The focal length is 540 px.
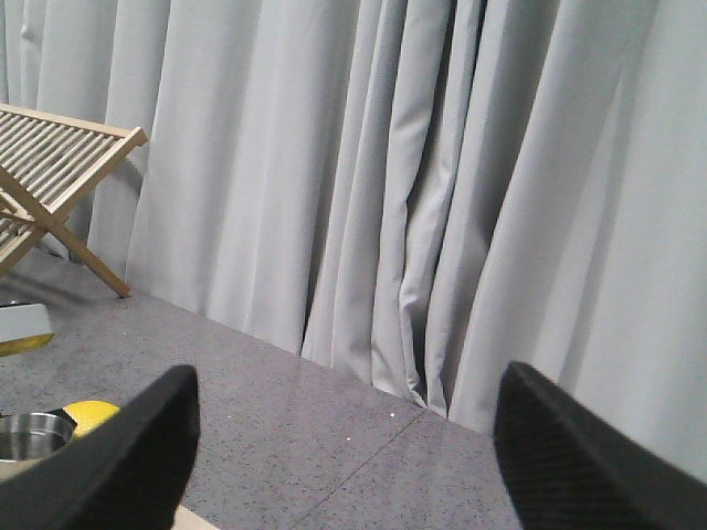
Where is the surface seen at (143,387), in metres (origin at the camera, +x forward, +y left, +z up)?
(0.624, 0.246, -0.153)

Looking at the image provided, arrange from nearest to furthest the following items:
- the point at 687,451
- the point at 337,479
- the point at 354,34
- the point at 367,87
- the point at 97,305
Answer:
the point at 337,479 < the point at 687,451 < the point at 367,87 < the point at 354,34 < the point at 97,305

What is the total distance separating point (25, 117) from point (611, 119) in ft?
3.063

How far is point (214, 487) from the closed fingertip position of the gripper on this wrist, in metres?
0.420

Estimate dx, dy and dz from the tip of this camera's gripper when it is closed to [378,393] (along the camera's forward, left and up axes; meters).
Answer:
(0.596, -0.027, -0.153)

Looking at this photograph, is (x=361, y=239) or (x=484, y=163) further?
(x=361, y=239)

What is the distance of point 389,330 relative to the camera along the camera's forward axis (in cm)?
70.0

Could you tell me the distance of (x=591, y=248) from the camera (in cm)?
60.8

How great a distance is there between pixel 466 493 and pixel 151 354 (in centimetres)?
42.8

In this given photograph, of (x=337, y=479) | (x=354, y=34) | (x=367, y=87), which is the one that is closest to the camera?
(x=337, y=479)

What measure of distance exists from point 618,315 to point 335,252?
13.74 inches

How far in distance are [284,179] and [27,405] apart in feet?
1.334

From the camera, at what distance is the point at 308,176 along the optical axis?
75.9cm

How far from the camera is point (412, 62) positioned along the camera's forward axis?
0.644 metres

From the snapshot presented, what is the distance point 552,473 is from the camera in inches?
3.61

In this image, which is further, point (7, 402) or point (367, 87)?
point (367, 87)

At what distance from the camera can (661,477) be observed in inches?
2.89

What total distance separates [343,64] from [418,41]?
0.472 feet

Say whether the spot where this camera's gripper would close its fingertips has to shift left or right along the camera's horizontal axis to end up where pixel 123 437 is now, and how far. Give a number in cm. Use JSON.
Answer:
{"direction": "left", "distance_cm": 3.6}

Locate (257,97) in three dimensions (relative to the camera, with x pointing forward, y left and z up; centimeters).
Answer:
(81.1, 14.9, 23.3)

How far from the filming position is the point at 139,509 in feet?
0.280

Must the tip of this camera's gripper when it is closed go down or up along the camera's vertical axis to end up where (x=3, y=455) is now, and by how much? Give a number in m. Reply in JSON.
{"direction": "down", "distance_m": 0.087}

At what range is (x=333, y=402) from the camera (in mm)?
668

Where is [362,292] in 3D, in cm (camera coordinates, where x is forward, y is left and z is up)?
(72.6, -0.7, -5.2)

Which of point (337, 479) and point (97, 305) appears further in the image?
point (97, 305)

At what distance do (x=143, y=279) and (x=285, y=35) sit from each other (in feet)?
1.560

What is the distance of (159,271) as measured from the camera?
0.911 meters
